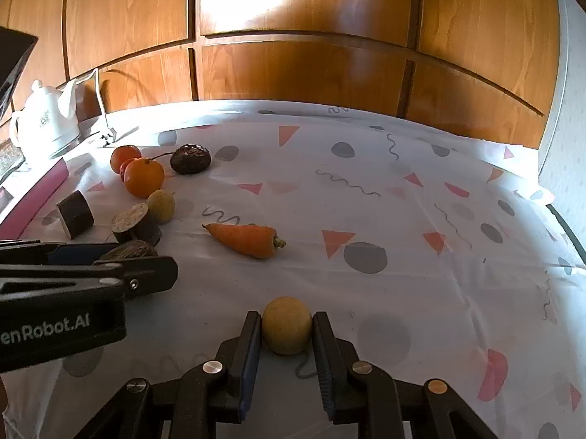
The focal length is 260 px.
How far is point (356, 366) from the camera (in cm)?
7.6
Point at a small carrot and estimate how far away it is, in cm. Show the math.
Location: (251, 240)
Edge pixels: (241, 253), (245, 225)
Span in pixels = sqrt((245 - 241)^2 + (253 - 225)^2) = 28 px
True span ≈ 1.8 cm
Depth = focal length * true span / span in pixels = 260 * 1.8 / 28 = 16.7 cm
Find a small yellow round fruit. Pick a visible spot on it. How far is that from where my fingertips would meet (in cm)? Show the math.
Where the fingertips would meet: pixel (287, 322), depth ≈ 12.9 cm
Small yellow round fruit: pixel (286, 318), depth ≈ 10.8 cm
Forward = object depth - fingertip depth = 10.8 - 12.9 = -2.1 cm
Right of the fingertips ≈ -0.1 cm
Down from the fingertips ≈ -0.8 cm
Straight-line distance = sqrt(forward^2 + right^2 + down^2) = sqrt((-2.1)^2 + (-0.1)^2 + (-0.8)^2) = 2.2 cm
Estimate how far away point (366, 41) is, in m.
0.298
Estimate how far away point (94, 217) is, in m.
0.185
